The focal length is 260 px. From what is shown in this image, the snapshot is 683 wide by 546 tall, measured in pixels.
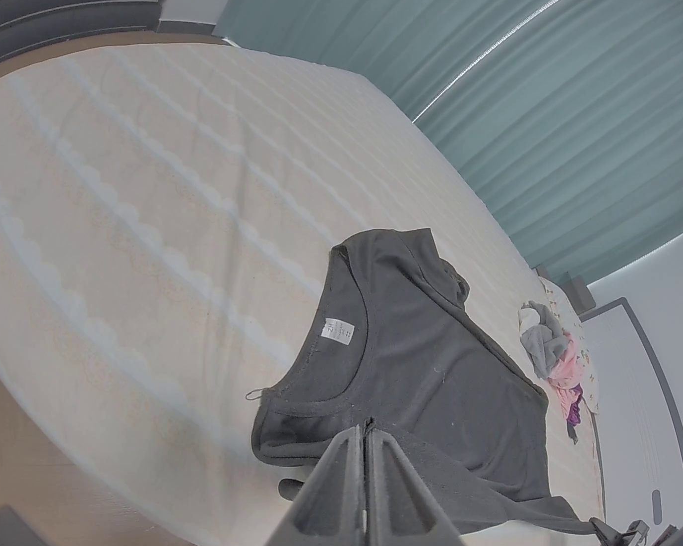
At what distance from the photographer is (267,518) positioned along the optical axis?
12.3cm

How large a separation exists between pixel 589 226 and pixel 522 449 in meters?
1.713

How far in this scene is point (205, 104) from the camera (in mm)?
309

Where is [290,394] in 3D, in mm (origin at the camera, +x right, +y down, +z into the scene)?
(-40, 90, 180)

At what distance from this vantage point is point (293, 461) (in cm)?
15.0

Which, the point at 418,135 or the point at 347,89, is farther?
the point at 418,135

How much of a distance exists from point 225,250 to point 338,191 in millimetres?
211

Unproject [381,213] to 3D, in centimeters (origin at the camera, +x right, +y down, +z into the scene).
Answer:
(6.5, -9.9, 42.1)

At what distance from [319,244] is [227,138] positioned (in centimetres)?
17.9

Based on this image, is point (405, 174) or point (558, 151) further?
point (558, 151)

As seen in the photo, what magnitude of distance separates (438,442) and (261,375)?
0.208m

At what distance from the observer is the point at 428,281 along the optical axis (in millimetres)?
379

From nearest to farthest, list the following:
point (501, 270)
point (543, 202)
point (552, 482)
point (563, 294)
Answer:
point (552, 482)
point (501, 270)
point (563, 294)
point (543, 202)

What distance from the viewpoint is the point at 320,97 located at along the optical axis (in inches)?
22.57

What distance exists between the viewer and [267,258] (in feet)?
0.792

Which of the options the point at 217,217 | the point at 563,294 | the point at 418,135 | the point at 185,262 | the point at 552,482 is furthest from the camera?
the point at 563,294

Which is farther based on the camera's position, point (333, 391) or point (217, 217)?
point (217, 217)

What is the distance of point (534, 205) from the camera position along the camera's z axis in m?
1.359

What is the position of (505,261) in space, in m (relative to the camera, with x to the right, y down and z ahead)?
(0.612, -0.055, 0.857)

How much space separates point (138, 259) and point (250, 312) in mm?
96

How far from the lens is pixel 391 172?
55.1cm

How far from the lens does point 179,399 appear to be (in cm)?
13.9

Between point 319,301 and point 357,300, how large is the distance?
0.159 ft
